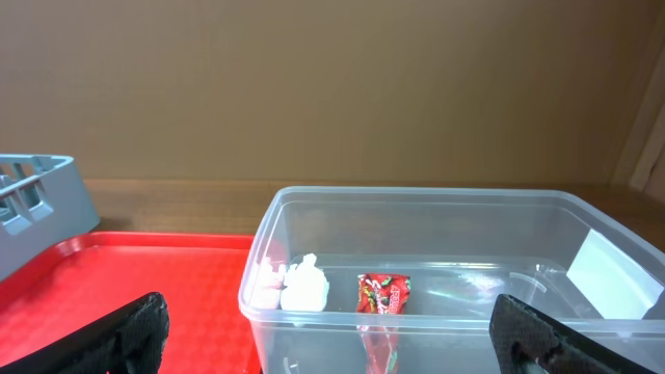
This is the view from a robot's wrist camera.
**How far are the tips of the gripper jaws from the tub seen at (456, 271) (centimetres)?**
around 33.9 centimetres

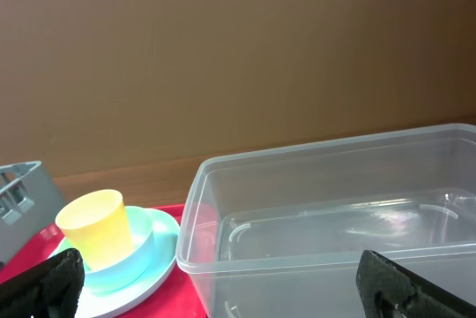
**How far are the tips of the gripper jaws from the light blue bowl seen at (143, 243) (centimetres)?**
around 25.2 centimetres

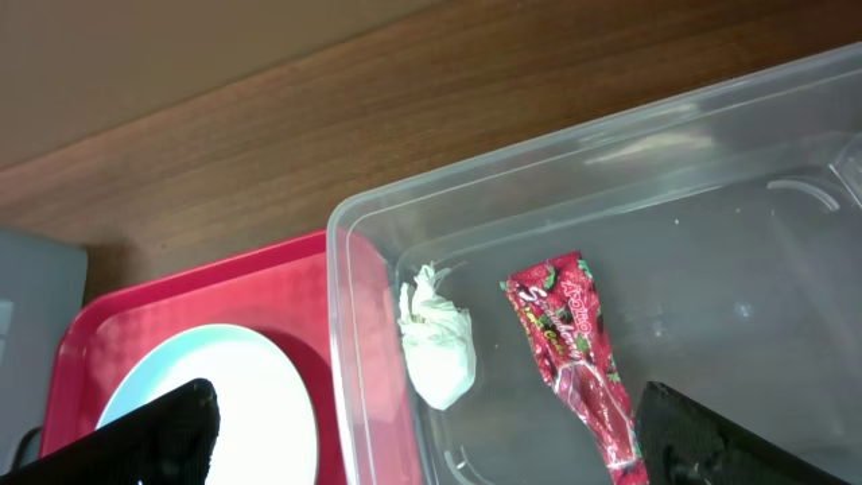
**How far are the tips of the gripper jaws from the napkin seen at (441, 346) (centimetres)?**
around 17.2 centimetres

